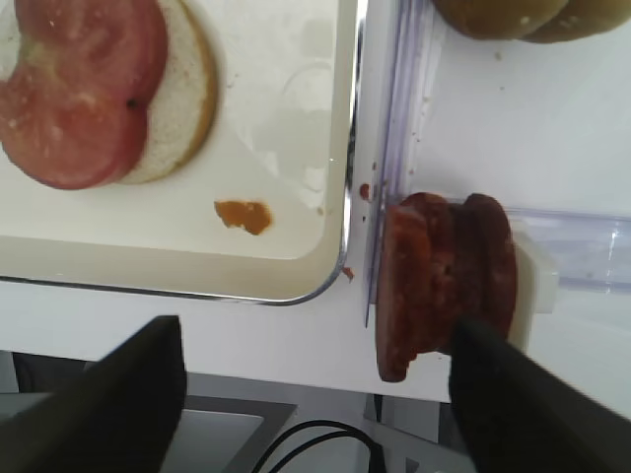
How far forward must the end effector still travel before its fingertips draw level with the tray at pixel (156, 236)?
0.108 m
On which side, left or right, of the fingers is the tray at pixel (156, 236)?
Left
